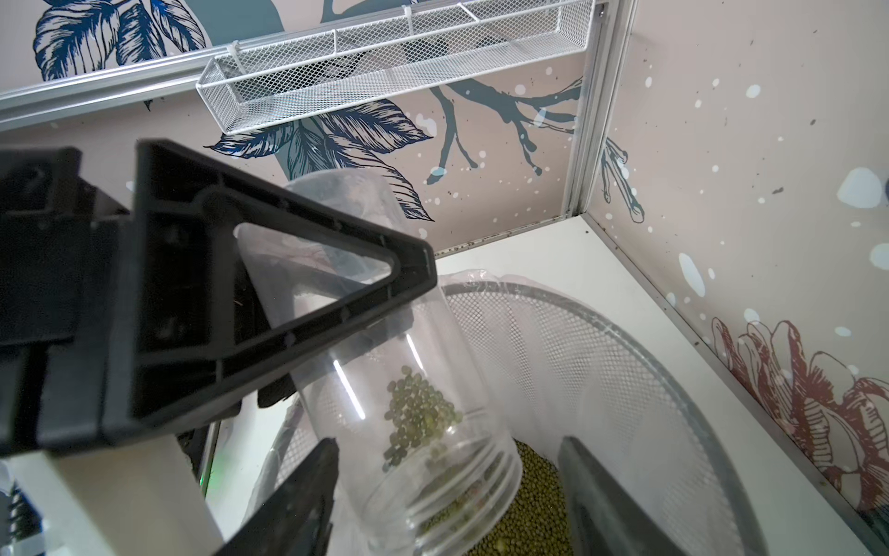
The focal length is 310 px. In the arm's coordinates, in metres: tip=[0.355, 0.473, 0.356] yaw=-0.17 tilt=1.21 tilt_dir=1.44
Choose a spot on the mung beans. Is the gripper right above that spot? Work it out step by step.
Mung beans: at (421, 413)
Where the gripper would land: (448, 454)
Error right in the picture ~ -0.008 m
Error up in the picture ~ 0.010 m
Picture right, in the arm's axes = (cos(yaw), sin(yaw)) = (cos(-0.17), sin(-0.17)) = (0.986, -0.169)
Picture up, in the arm's axes = (-sin(yaw), cos(yaw)) = (0.169, 0.986)
Move = error right * picture right + error up * picture up = -0.008 * (0.986, -0.169) + 0.010 * (0.169, 0.986) = (-0.006, 0.011) m
Goal = tip + move = (0.355, 0.473) + (-0.006, 0.011) = (0.349, 0.484) m
Length of the move = sqrt((-0.006)**2 + 0.011**2) = 0.013 m
Lined up (within 0.02 m)? 0.013 < 0.02, so yes
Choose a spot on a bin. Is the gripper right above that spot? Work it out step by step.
Bin: at (620, 346)
Where the gripper would land: (448, 454)
Error right in the picture ~ 0.100 m
Error up in the picture ~ 0.074 m
Picture right, in the arm's axes = (cos(yaw), sin(yaw)) = (cos(-0.17), sin(-0.17)) = (0.986, -0.169)
Picture up, in the arm's axes = (-sin(yaw), cos(yaw)) = (0.169, 0.986)
Move = error right * picture right + error up * picture up = 0.100 * (0.986, -0.169) + 0.074 * (0.169, 0.986) = (0.111, 0.056) m
Goal = tip + move = (0.355, 0.473) + (0.111, 0.056) = (0.466, 0.529) m
Length of the move = sqrt(0.111**2 + 0.056**2) = 0.124 m
Lined up (within 0.02 m)? 0.124 >= 0.02, so no
